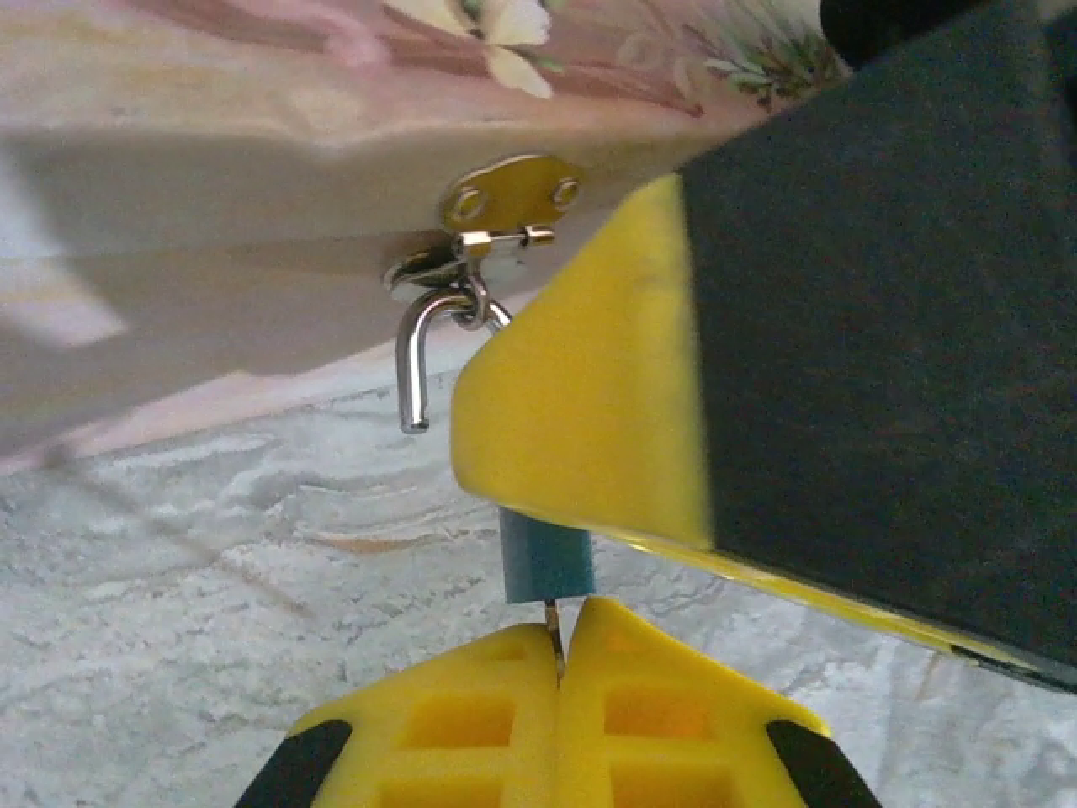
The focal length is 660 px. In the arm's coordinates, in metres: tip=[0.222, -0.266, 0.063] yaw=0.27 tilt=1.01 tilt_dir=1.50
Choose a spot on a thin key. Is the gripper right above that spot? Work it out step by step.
Thin key: at (549, 615)
Where the gripper would land: (556, 653)
Gap right in the image ≈ -0.005 m
Gap up in the image ≈ 0.004 m
Image right, in the arm's axes = (cos(yaw), sin(yaw)) = (cos(0.27), sin(0.27)) = (0.964, 0.267)
Image up, in the arm's axes = (-sin(yaw), cos(yaw)) = (-0.267, 0.964)
Move = gap right × image right + gap up × image up = -0.005 × (0.964, 0.267) + 0.004 × (-0.267, 0.964) = (-0.006, 0.003) m
Goal = tip + move = (0.222, -0.266) + (-0.006, 0.003) = (0.216, -0.263) m
Length of the move = √((-0.006)² + 0.003²) = 0.007 m
Lined up (within 0.02 m)? 0.007 < 0.02, so yes
